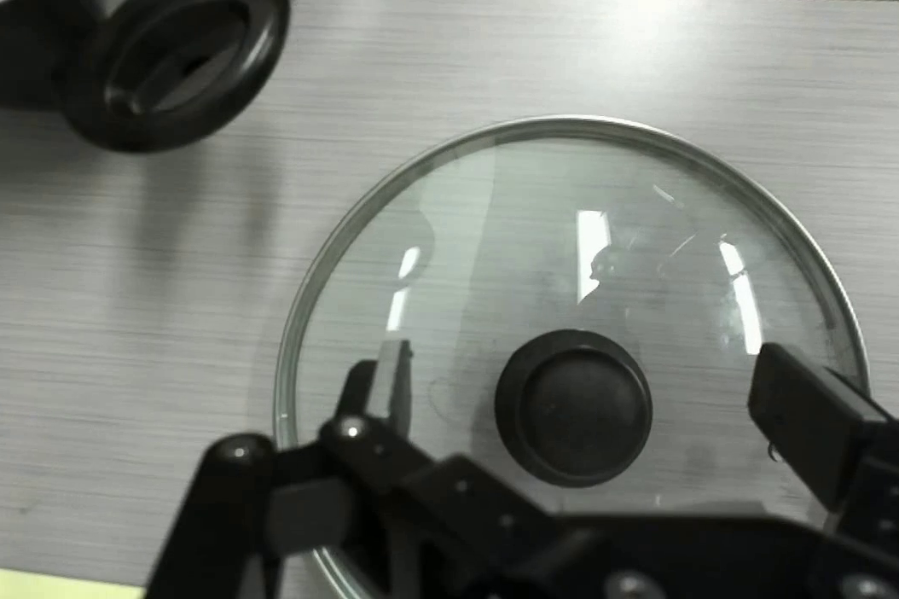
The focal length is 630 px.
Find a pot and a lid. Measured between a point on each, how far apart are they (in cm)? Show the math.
Pot: at (147, 58), depth ≈ 19.7 cm
Lid: at (583, 267), depth ≈ 28.7 cm
Offset in the image plane ≈ 16.6 cm
Depth offset = 28.7 - 19.7 = 9.0 cm
Total distance = √(offset in the image plane² + depth offset²) = √(16.6² + 9.0²) = 18.9 cm
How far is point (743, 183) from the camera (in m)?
0.284
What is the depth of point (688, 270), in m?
0.284
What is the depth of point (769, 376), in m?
0.153
